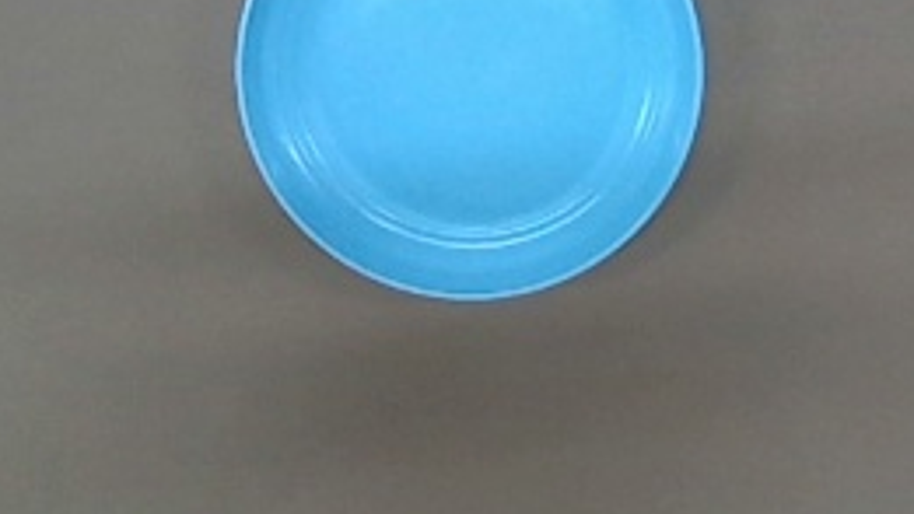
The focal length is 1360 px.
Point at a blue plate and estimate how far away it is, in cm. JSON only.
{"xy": [467, 71], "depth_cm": 59.2}
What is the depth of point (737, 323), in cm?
62.1
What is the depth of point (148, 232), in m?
0.60
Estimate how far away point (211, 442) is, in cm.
62.2
